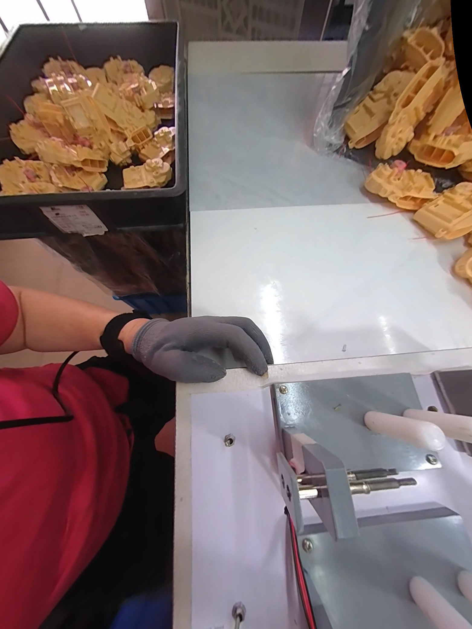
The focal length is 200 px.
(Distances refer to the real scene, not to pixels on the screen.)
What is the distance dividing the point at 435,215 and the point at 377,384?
1.009 feet

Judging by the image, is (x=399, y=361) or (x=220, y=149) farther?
(x=220, y=149)

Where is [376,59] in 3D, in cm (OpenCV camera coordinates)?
(20.0, -36.0, 28.3)

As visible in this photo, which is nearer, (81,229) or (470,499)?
(470,499)

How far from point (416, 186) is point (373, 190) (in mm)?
58

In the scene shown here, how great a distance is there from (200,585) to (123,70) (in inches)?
36.20

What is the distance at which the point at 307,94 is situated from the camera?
43.1 cm

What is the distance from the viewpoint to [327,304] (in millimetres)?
282

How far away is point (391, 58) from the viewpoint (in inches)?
12.42

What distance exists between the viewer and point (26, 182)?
1.263 feet

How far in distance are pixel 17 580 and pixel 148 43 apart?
990mm

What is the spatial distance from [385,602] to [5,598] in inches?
10.20

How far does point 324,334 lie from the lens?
0.872 feet

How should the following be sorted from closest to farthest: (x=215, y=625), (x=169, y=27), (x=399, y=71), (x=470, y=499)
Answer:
1. (x=215, y=625)
2. (x=470, y=499)
3. (x=399, y=71)
4. (x=169, y=27)

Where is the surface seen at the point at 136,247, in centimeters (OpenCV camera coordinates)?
(-23.4, -15.8, 47.1)

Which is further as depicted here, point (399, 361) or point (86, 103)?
point (86, 103)

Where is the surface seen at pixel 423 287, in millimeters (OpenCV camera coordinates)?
(276, -40, 294)

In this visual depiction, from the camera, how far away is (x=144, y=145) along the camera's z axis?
0.422 m

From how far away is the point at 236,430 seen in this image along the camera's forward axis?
0.543 feet

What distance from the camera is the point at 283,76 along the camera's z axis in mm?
461

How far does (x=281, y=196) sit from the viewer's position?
34.3 centimetres

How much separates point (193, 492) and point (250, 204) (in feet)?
1.212

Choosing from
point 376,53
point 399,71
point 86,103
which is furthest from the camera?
point 86,103
